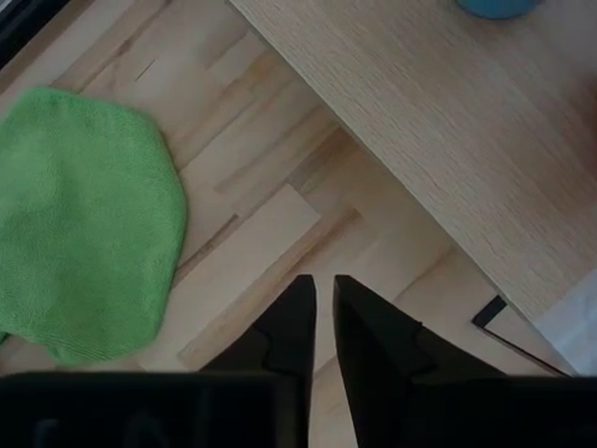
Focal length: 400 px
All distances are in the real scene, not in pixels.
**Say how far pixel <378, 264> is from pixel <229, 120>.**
about 17.7 centimetres

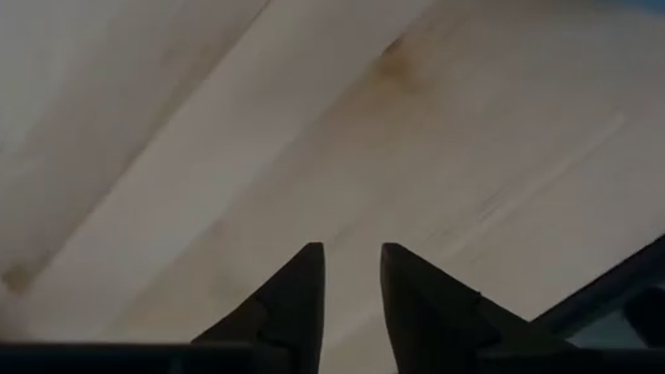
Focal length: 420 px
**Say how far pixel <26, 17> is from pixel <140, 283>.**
about 13.4 centimetres

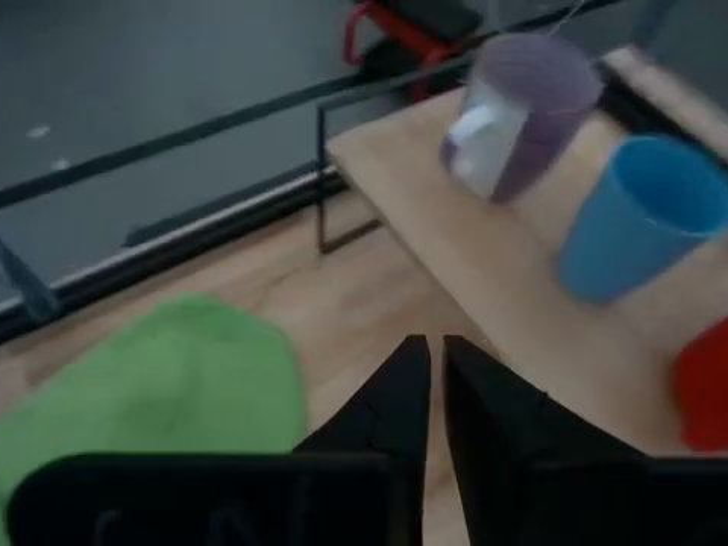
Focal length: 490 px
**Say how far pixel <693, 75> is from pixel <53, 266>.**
about 321.7 centimetres

